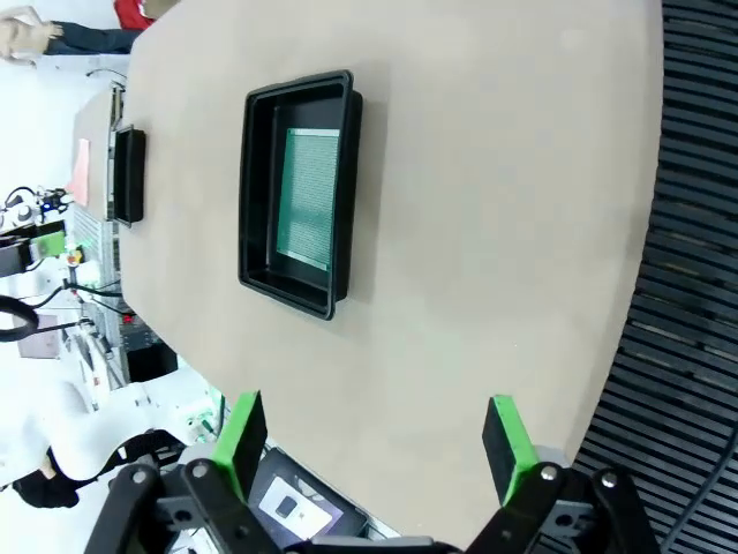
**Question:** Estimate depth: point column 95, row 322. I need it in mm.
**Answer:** 1792

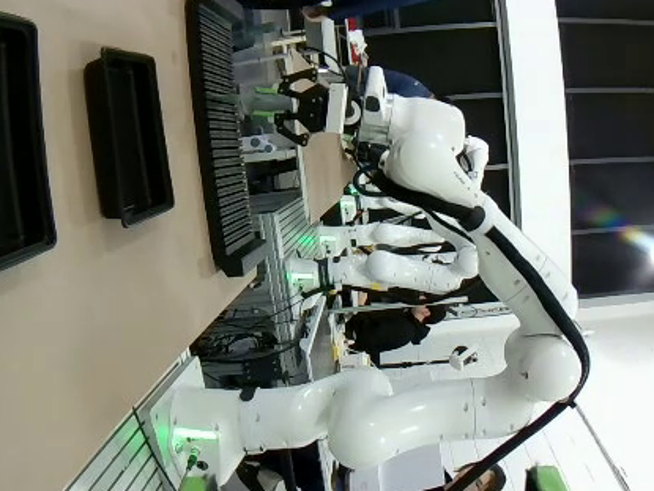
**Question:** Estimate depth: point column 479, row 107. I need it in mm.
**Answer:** 5550

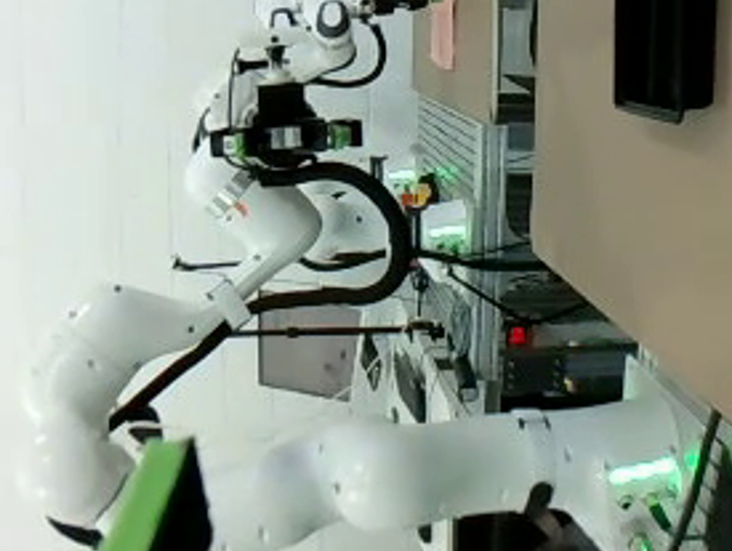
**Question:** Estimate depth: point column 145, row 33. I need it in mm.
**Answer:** 3272

